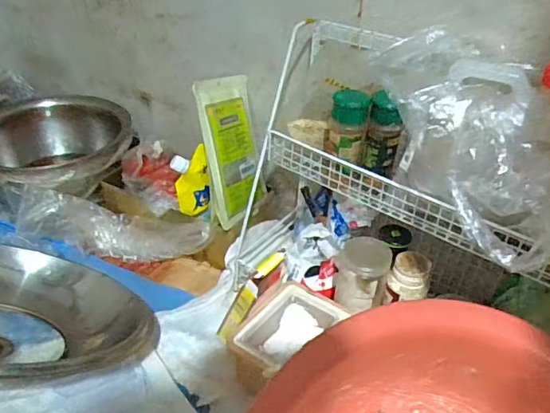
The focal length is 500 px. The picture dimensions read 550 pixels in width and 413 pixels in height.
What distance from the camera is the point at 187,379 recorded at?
565 millimetres

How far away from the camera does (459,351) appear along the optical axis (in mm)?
348

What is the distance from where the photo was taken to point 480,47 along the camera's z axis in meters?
0.51

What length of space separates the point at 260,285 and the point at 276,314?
63 mm

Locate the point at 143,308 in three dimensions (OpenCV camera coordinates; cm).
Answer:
(-15.7, 12.2, 60.0)

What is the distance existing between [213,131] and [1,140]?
1.328ft

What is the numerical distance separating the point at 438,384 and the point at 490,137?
0.671ft

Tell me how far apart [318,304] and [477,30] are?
1.113 ft

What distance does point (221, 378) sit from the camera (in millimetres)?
576

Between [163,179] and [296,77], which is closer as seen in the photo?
[296,77]

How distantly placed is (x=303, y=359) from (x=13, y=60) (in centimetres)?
113.0

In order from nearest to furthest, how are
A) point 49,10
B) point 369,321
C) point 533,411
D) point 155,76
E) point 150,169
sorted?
point 369,321 → point 533,411 → point 150,169 → point 155,76 → point 49,10

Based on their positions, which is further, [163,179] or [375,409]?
[163,179]

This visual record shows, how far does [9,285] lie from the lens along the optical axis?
0.61 metres

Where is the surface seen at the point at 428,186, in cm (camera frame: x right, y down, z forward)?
(15.1, -1.9, 49.4)

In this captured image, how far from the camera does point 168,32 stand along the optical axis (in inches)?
31.98

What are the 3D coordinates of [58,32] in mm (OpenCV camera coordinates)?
(-445, -358, 1031)

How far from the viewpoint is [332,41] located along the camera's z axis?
57.8 centimetres

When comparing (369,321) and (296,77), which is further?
(296,77)

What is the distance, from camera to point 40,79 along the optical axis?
3.734 feet

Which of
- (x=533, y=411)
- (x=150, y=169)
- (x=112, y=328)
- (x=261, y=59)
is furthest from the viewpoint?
(x=150, y=169)

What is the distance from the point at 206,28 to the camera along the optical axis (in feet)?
2.49

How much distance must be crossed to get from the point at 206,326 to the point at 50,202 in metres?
0.32
